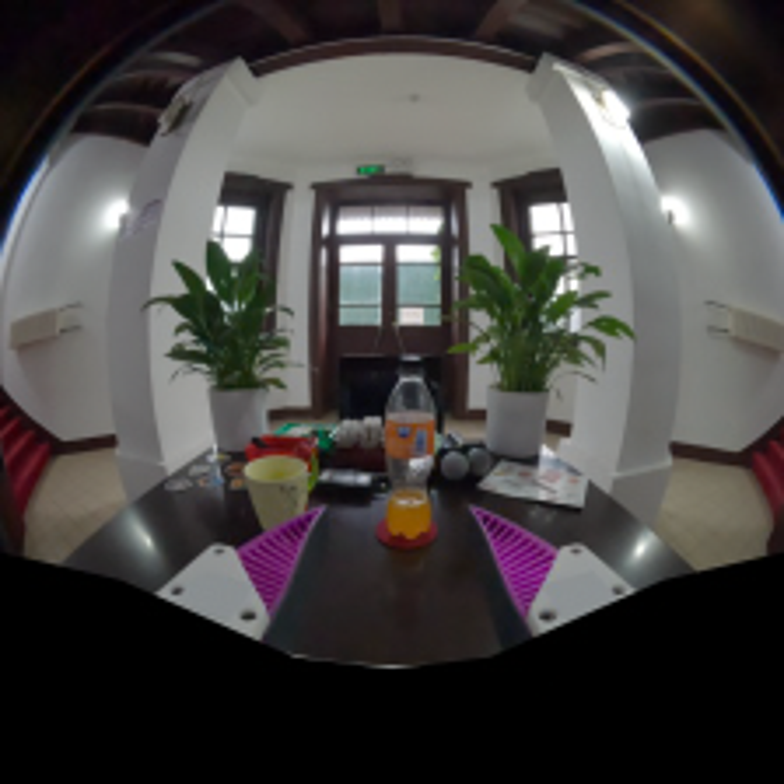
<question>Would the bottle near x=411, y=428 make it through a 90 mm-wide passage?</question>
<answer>yep</answer>
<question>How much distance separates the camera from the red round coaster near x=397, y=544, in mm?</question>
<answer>373 mm</answer>
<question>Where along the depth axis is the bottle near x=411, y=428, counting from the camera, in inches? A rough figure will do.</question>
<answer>14 in</answer>
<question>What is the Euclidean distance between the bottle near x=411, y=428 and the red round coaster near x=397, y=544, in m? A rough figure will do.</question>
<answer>0.16 m</answer>
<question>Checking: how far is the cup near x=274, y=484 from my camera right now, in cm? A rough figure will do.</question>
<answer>36 cm</answer>
